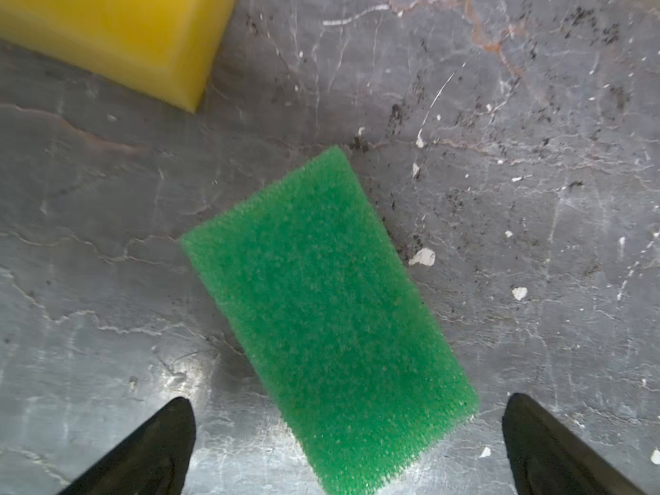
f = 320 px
Operator: Pushing the green sponge seen at (298, 265) in a straight line until it touches the yellow sponge seen at (136, 23): which way does the green sponge seen at (298, 265) travel in the camera's view, right or left?
1: right
2: left
Robot: 2
Operator: If you convert top-origin pixel y to y-up coordinates using y' = height - y, which has the larger y', the green sponge seen at (298, 265) or the yellow sponge seen at (136, 23)?
1: the green sponge
2: the yellow sponge
Robot: 2
Operator: Which of the two gets the smaller horizontal pixel coordinate, the green sponge seen at (298, 265) or the yellow sponge seen at (136, 23)?
1: the yellow sponge
2: the green sponge
Robot: 1
